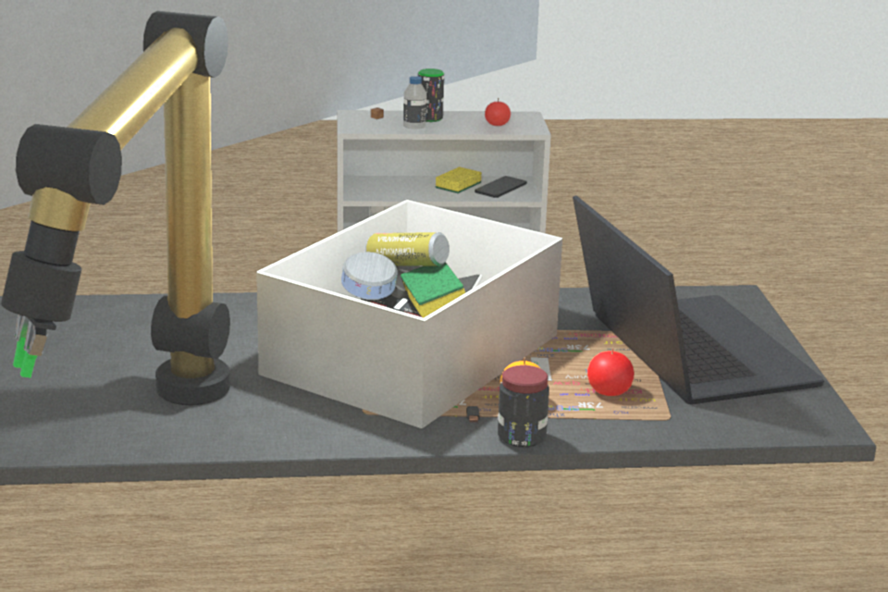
Is the laptop at pixel column 655, row 328 more distant from the camera than 3.4 ft? (Y/N) Answer: Y
Determine whether the jar at pixel column 524, row 406 is positioned at a distance of less than 20 ft from the camera. (Y/N) Answer: Y
the camera and the can at pixel column 411, row 248 less than 20 ft apart? (Y/N) Answer: Y
